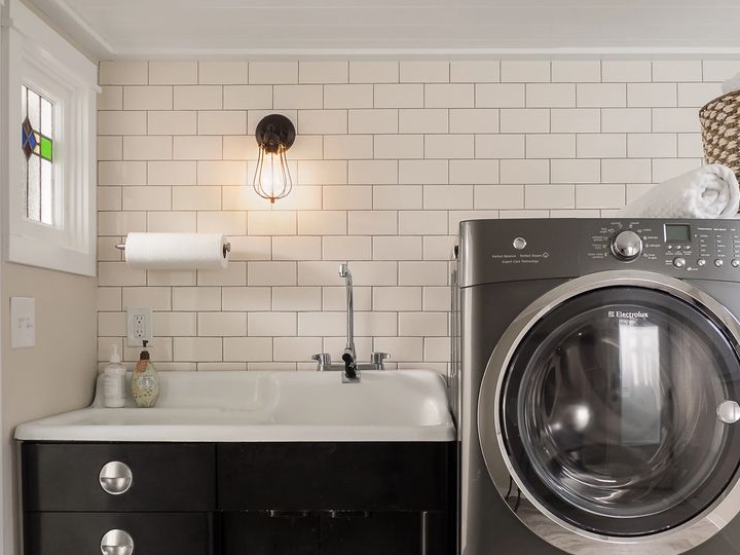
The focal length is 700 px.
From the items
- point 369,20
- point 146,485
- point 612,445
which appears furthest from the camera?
point 369,20

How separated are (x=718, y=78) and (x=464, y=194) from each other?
1.00m

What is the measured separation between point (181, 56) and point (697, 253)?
1.83 meters

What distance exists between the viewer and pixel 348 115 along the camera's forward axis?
248 centimetres

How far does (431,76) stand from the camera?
8.13 feet

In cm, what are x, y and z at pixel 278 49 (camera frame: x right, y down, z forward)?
(-32, -79, 244)

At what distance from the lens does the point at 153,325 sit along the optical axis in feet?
8.15

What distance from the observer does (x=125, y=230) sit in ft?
8.19

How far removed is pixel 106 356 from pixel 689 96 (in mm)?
2250

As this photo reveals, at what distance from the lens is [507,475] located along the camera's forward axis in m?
1.56

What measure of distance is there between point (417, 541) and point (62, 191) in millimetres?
1573

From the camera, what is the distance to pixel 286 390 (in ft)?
7.88

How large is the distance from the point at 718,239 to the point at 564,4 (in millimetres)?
921

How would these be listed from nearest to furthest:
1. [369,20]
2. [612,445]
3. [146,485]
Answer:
[612,445], [146,485], [369,20]

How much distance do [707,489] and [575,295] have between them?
20.8 inches

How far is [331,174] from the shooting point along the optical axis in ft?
8.13

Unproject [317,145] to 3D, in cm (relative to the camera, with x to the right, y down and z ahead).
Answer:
(-19, -47, 248)

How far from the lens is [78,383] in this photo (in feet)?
7.66

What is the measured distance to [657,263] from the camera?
1.56m

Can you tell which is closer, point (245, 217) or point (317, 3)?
point (317, 3)

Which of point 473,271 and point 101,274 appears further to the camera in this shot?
point 101,274

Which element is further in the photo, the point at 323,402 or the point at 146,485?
the point at 323,402

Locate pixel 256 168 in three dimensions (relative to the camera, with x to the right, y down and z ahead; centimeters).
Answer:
(-40, -39, 248)
